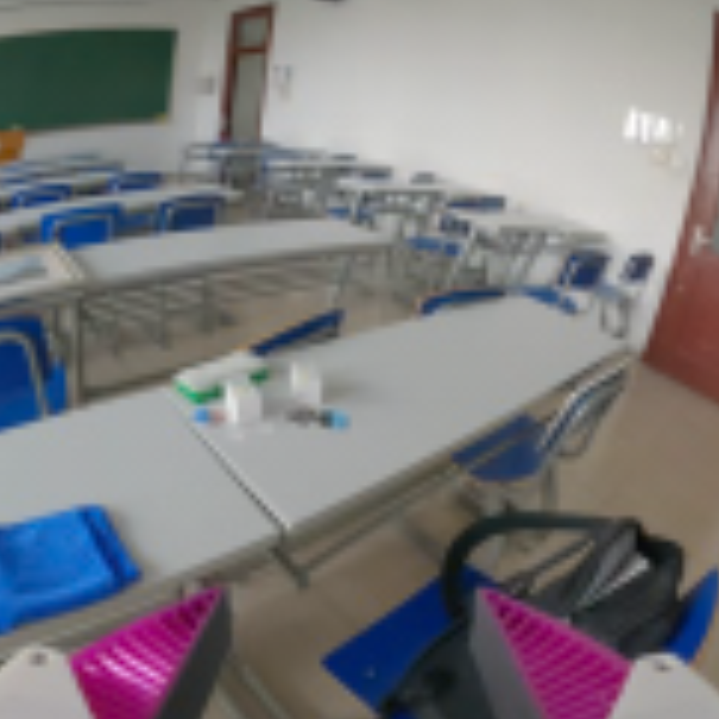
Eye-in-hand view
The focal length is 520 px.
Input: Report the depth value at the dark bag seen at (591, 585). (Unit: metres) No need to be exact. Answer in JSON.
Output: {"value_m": 0.6}
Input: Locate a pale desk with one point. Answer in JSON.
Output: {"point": [50, 496]}
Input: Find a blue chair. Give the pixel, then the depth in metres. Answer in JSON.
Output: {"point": [383, 656], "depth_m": 0.8}
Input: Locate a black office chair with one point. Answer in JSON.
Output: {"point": null}
